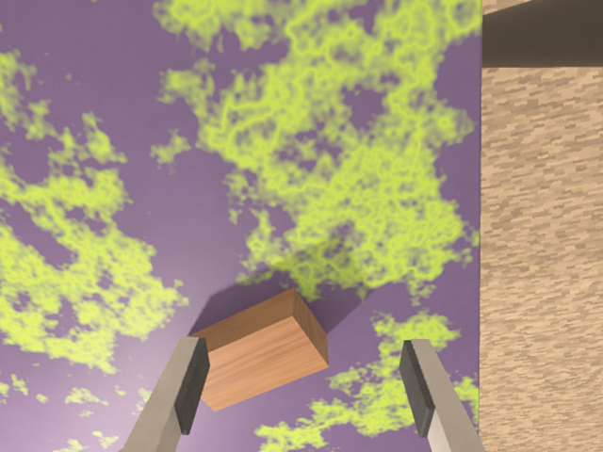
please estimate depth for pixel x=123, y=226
21.1 centimetres
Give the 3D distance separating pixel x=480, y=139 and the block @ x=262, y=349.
17.8 centimetres
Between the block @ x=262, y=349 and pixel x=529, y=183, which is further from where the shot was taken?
Pixel x=529, y=183
